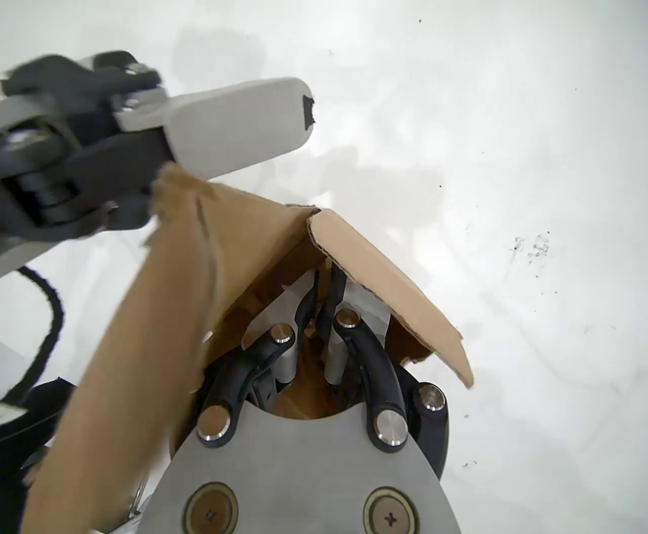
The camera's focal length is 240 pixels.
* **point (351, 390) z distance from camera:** 3.2in
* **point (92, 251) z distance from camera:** 8.6in
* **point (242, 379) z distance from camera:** 2.7in
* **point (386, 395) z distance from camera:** 2.5in
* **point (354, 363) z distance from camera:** 3.1in
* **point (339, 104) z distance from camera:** 6.4in
